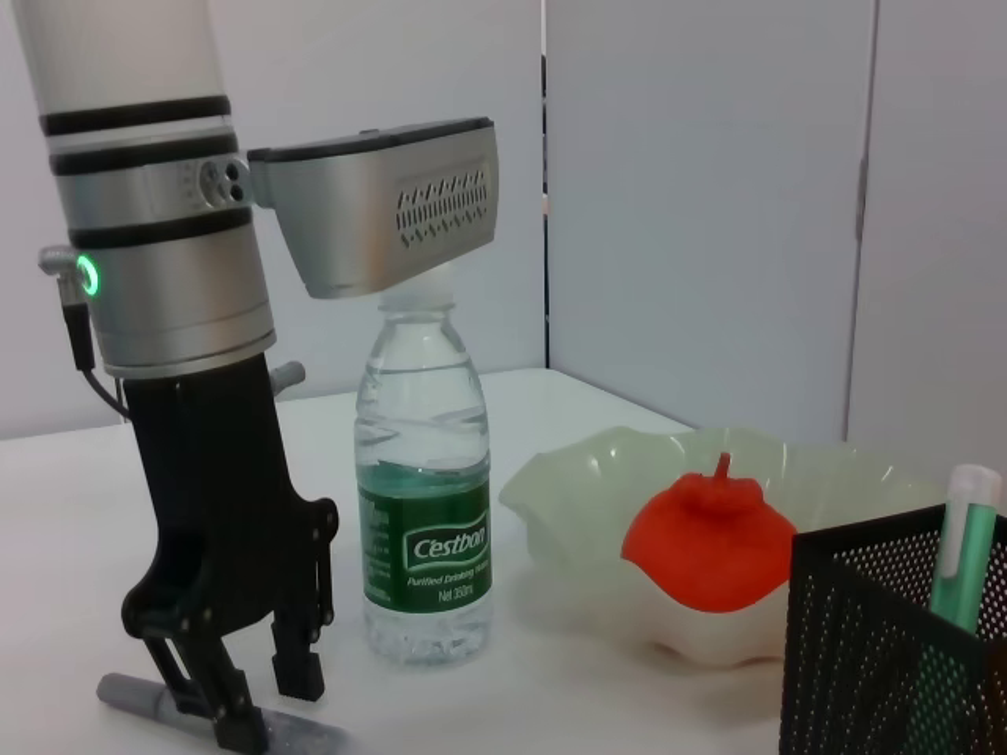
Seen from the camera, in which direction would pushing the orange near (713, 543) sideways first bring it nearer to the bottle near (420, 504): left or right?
left
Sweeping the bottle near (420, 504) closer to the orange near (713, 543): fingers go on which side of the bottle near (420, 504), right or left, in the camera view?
left
